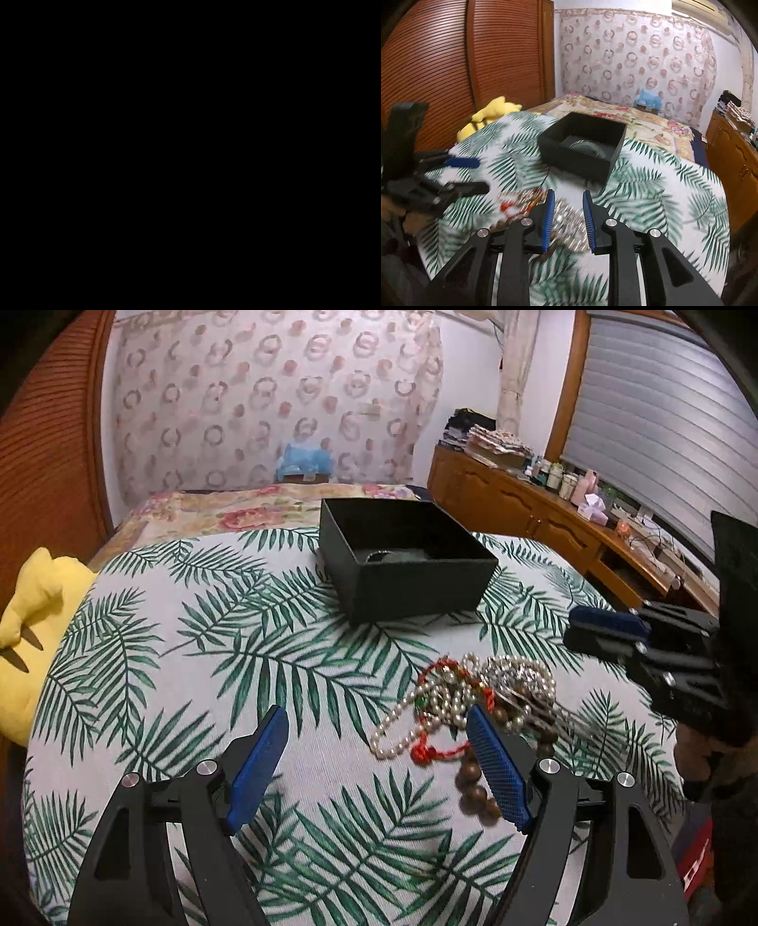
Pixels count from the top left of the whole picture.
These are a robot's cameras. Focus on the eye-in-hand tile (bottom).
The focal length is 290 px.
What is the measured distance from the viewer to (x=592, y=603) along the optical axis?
1.106ft

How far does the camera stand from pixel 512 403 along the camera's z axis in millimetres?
1421

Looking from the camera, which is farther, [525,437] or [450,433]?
[450,433]

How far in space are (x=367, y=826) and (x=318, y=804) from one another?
0.028 metres

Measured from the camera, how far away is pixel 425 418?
1.713m

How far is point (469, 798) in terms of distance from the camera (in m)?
0.134

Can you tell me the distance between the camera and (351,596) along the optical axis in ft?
0.683

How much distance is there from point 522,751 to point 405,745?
89 millimetres

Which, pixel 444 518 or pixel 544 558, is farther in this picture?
pixel 544 558

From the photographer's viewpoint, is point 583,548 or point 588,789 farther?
point 583,548

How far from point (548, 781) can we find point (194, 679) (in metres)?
0.199

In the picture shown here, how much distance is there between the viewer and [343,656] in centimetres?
20.4

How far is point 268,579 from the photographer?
251 millimetres

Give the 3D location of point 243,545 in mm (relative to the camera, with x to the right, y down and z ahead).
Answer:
(-149, -97, 288)

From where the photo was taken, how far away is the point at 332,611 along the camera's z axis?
23.5 centimetres

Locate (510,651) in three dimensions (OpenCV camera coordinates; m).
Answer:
(0.114, 0.017, 0.236)

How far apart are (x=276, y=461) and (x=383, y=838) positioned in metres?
2.129
